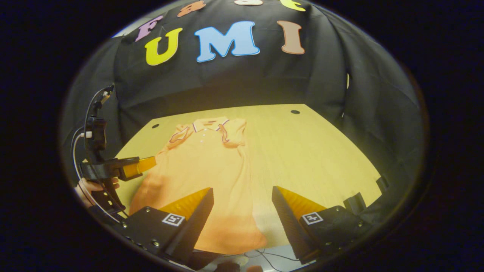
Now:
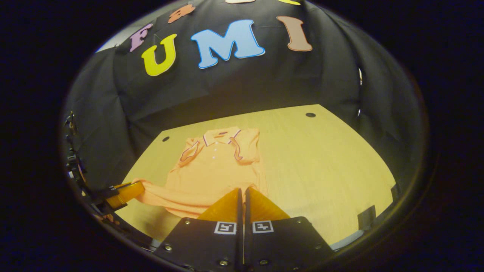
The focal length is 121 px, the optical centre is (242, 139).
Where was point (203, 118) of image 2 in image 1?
[194, 109]
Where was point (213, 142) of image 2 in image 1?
[202, 129]
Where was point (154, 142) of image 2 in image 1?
[143, 128]
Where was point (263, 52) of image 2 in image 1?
[258, 52]
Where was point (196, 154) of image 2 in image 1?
[185, 138]
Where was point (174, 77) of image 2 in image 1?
[172, 68]
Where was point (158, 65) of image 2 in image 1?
[158, 56]
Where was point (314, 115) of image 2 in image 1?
[299, 112]
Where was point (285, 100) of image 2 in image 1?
[273, 98]
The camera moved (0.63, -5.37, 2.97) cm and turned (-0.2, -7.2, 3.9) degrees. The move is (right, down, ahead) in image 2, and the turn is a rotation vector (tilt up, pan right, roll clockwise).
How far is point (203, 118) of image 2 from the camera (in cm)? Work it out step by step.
Match in image 1: (194, 109)
Lens distortion: too large to triangulate
Depth by eye: about 70.5 cm
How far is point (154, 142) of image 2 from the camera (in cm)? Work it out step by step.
Match in image 1: (143, 128)
Lens distortion: too large to triangulate
Depth by eye: about 61.1 cm
